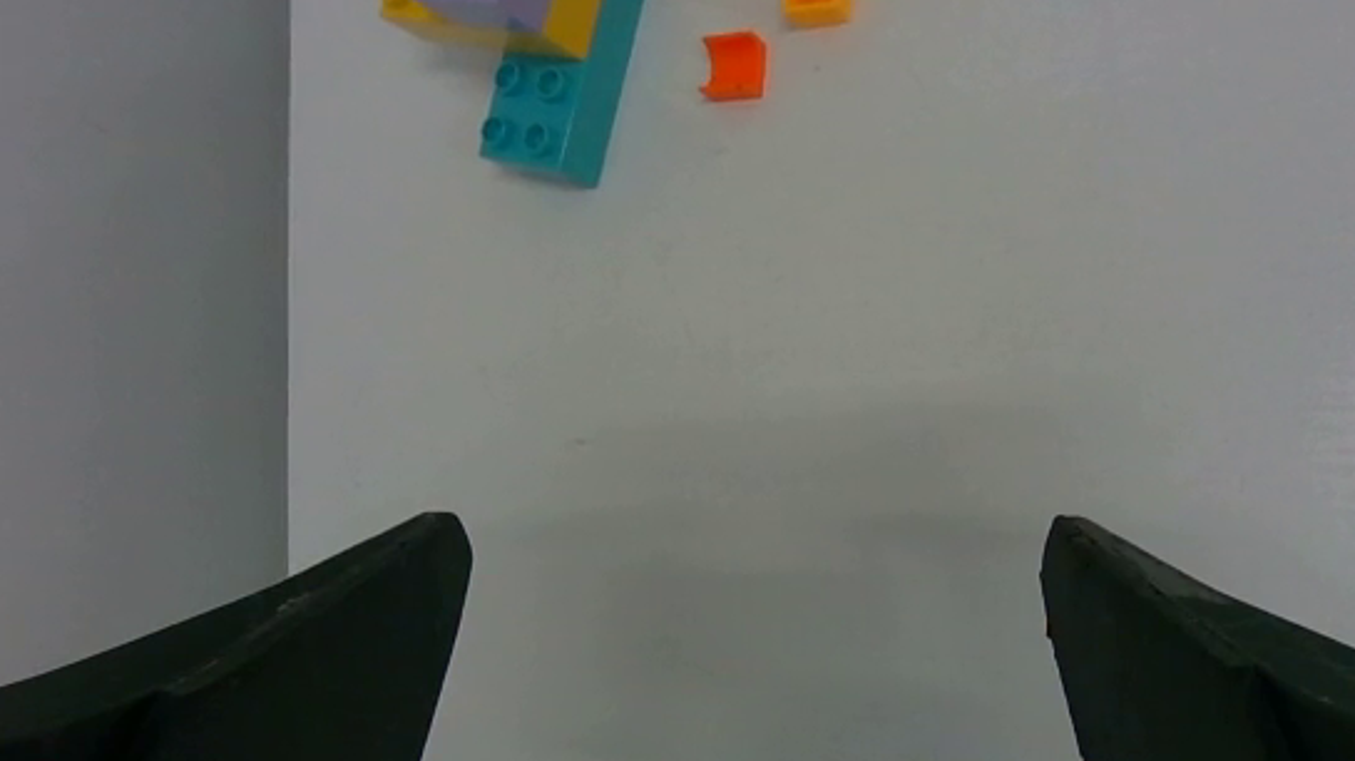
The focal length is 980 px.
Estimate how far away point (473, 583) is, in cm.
30.8
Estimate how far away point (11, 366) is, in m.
0.33
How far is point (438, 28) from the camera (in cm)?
27.7
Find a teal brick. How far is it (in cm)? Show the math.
Location: (550, 115)
Opposite edges: (519, 52), (622, 78)
Span in pixels = sqrt((622 - 519)**2 + (78 - 52)**2) = 106 px
Physical span ~ 3.1 cm
Depth = focal length * physical span / span in pixels = 980 * 3.1 / 106 = 28.7 cm
